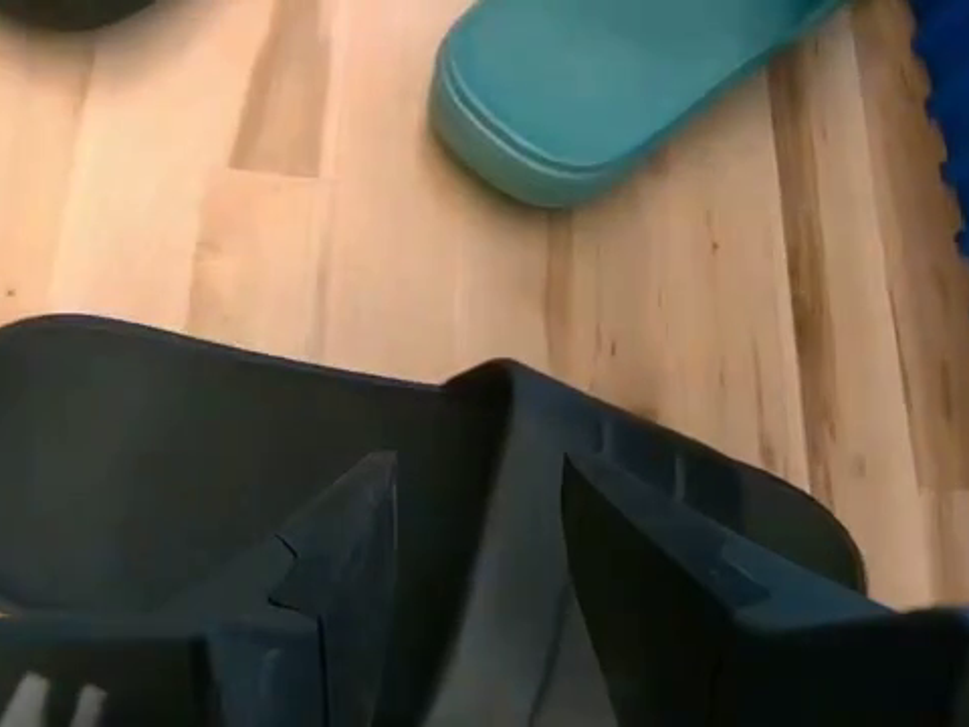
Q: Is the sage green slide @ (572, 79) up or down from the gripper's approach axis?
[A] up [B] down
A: [A] up
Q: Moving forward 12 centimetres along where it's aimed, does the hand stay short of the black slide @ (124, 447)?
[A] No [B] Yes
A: [A] No
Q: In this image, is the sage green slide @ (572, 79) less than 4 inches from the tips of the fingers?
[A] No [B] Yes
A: [A] No
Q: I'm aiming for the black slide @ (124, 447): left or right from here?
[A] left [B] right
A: [A] left
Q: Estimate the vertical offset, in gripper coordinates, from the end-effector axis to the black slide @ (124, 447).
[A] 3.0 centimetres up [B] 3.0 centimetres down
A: [B] 3.0 centimetres down
